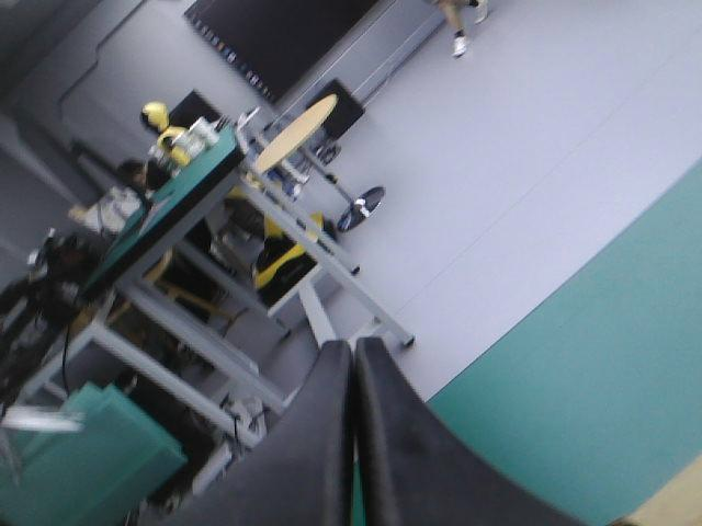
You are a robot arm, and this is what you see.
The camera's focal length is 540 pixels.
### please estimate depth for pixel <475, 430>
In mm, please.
roughly 595 mm

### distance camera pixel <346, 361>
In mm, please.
roughly 104 mm

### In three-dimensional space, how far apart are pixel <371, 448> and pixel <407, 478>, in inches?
roughly 0.5 in

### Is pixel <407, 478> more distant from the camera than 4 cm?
yes

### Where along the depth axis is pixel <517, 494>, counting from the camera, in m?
roughly 0.063 m

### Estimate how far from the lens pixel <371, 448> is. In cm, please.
roughly 8.0 cm

